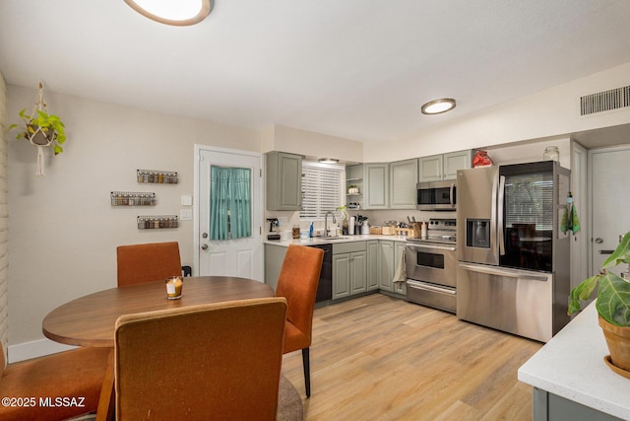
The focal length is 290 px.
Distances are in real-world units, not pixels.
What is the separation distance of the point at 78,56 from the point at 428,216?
4.33 m

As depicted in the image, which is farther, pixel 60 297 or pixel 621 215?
pixel 621 215

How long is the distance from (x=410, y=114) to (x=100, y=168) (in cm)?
347

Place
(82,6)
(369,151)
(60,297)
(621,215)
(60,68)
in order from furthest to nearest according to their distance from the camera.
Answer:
(369,151) → (621,215) → (60,297) → (60,68) → (82,6)

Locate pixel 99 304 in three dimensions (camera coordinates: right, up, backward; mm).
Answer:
(-1201, -522, -1644)

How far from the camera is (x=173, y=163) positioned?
3389mm

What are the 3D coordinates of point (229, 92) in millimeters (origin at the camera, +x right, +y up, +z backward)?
(-825, 1144, -2852)

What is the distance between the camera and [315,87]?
279 centimetres

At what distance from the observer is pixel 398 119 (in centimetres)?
378

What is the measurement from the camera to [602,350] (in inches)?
34.2

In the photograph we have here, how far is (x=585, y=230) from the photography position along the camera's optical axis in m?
3.55

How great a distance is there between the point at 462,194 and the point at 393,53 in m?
1.87

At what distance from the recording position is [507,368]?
2.38 meters

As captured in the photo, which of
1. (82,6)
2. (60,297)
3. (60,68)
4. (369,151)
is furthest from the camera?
(369,151)

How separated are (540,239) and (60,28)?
4.15 meters

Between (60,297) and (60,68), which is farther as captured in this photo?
(60,297)

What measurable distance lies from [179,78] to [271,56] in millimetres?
884

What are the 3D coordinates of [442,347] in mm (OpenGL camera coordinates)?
(1188, -1276, -2744)

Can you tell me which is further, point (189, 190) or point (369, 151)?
point (369, 151)

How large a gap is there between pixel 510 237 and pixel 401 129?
6.64ft

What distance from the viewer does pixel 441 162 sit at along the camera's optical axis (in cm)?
403

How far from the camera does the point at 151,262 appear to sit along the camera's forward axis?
2.39 m

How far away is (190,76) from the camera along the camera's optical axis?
2.52m
